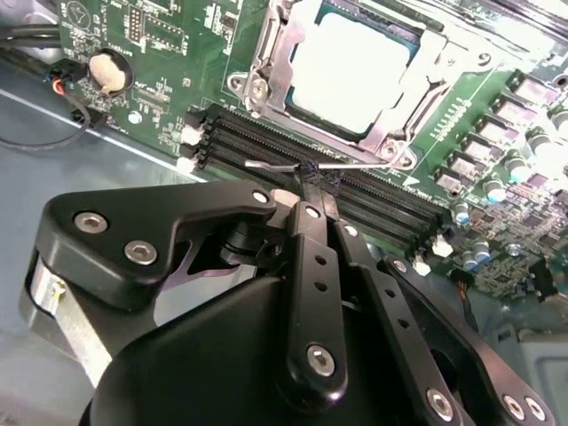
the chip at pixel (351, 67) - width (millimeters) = 47
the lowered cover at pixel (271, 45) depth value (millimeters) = 153
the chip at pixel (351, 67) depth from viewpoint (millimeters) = 148
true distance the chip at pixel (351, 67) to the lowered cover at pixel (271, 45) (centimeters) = 3.6
